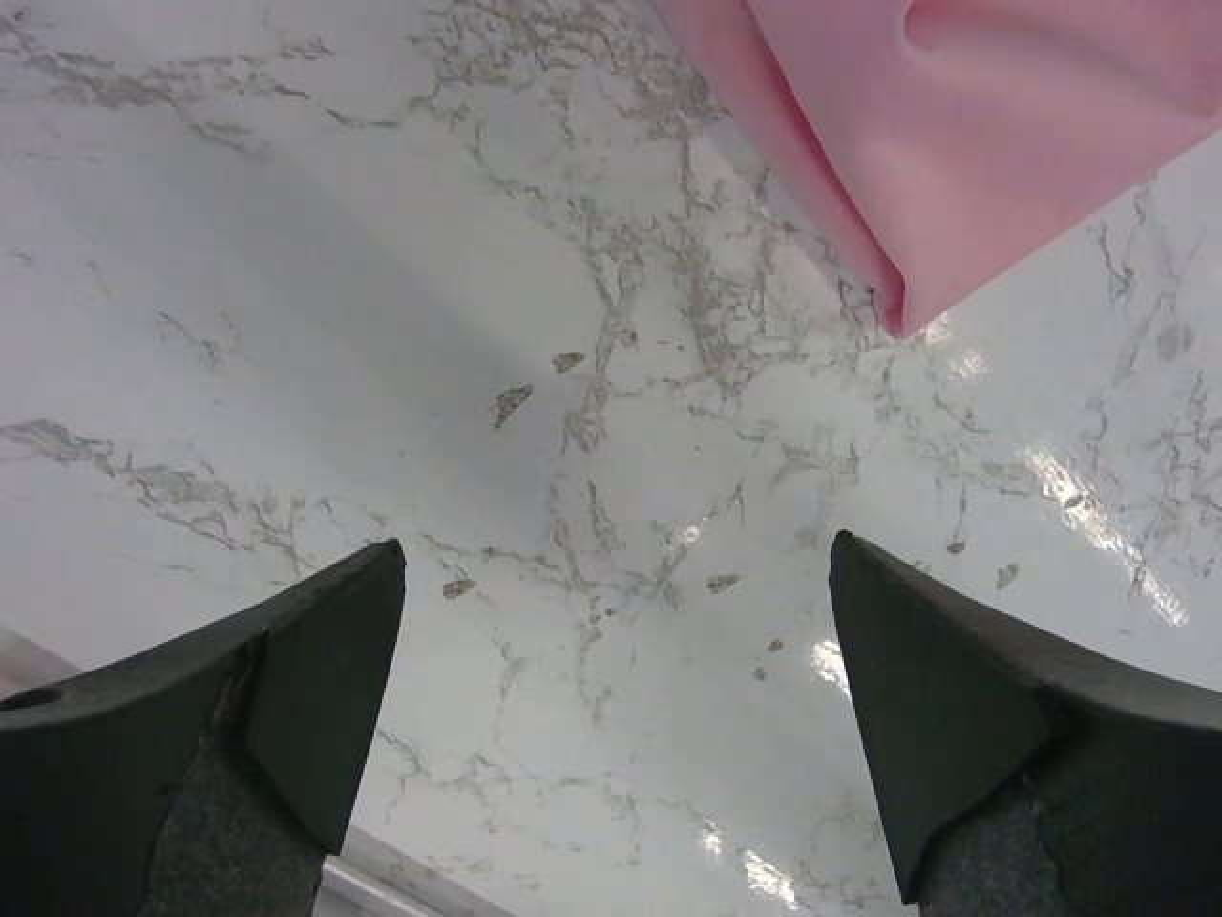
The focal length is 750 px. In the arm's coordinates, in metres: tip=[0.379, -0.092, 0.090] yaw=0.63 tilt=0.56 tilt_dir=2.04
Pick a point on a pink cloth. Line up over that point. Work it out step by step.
Pink cloth: pixel (944, 134)
Spot straight below the gripper: (589, 439)
Offset right in the picture ≈ 0.082 m
Offset up in the picture ≈ 0.082 m
Picture right, in the arm's axes = (cos(yaw), sin(yaw)) = (cos(0.63), sin(0.63)) = (0.808, 0.589)
Picture up, in the arm's axes = (-sin(yaw), cos(yaw)) = (-0.589, 0.808)
Move = offset right × picture right + offset up × picture up = 0.082 × (0.808, 0.589) + 0.082 × (-0.589, 0.808) = (0.018, 0.115) m
Target = tip + move = (0.379, -0.092) + (0.018, 0.115) = (0.397, 0.023) m
Length of the move = √(0.018² + 0.115²) = 0.116 m
Lined up already (within 0.02 m)? 0.116 ≥ 0.02, so no
